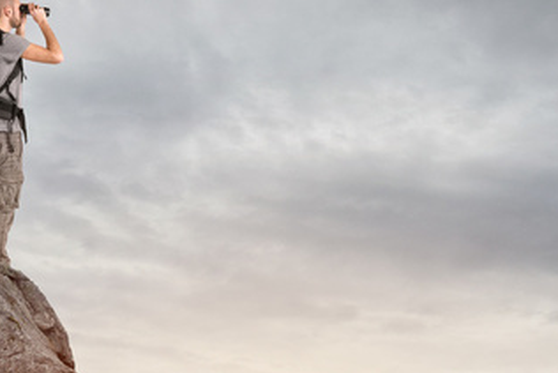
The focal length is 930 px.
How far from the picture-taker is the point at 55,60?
64.6 ft

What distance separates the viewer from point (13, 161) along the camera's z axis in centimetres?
1961

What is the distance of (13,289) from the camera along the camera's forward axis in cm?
1863

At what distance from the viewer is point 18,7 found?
1982 centimetres

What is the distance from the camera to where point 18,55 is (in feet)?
63.4
